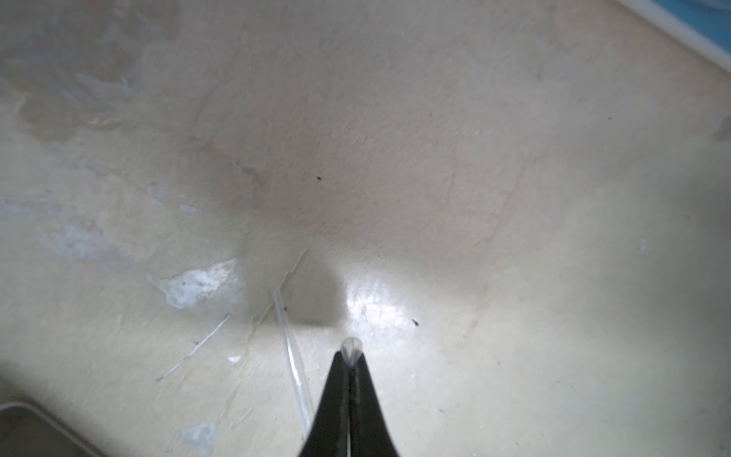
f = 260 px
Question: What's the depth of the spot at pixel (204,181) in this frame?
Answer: Around 8.7 centimeters.

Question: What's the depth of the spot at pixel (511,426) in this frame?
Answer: Around 14.6 centimeters.

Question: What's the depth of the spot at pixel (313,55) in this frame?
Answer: Around 8.2 centimeters.

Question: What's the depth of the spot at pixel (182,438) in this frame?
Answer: Around 11.3 centimeters.

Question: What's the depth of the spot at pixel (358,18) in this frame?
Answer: Around 8.2 centimeters.

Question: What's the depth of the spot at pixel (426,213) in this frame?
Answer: Around 10.3 centimeters.

